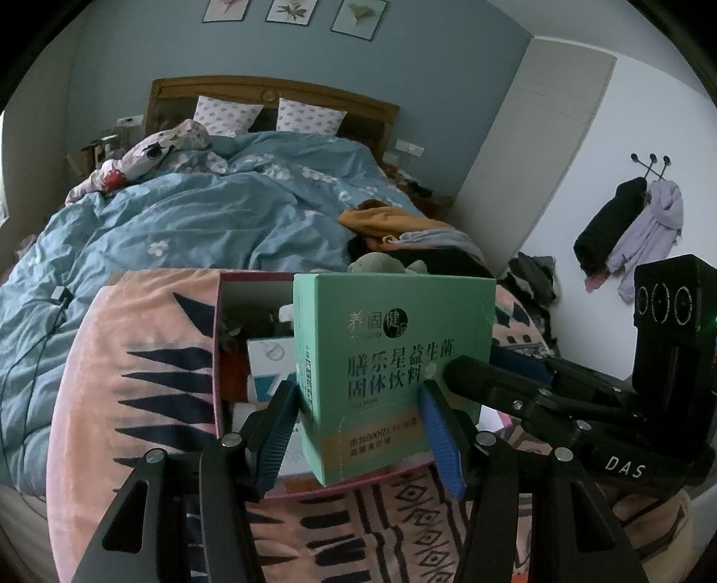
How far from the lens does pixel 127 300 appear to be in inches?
12.41

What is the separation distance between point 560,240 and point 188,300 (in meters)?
1.81

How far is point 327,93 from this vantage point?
1353 mm

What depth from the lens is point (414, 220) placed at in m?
0.85

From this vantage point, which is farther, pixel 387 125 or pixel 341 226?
pixel 387 125

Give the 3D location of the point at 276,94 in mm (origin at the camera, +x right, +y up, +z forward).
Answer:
(-526, 1375, 1268)

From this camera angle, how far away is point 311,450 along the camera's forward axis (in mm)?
104

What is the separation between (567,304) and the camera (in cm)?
128.4

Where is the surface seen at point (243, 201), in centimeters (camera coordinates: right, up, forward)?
(-33.6, 32.2, 69.5)

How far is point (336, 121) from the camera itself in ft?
4.71

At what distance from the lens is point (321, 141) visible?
47.49 inches

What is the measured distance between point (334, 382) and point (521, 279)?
1.62 m

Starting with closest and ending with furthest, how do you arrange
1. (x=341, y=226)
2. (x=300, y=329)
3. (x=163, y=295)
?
(x=300, y=329) → (x=163, y=295) → (x=341, y=226)

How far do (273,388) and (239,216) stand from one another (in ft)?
1.89

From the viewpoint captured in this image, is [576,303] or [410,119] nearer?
[576,303]

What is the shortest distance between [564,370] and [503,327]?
48.8 centimetres

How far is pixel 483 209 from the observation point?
190.4 cm

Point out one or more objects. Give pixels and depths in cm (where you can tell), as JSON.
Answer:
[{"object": "peach blanket", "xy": [148, 358], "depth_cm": 27.4}, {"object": "blue floral duvet", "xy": [188, 215], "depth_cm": 54.3}, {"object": "pink-walled container", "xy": [218, 358]}]
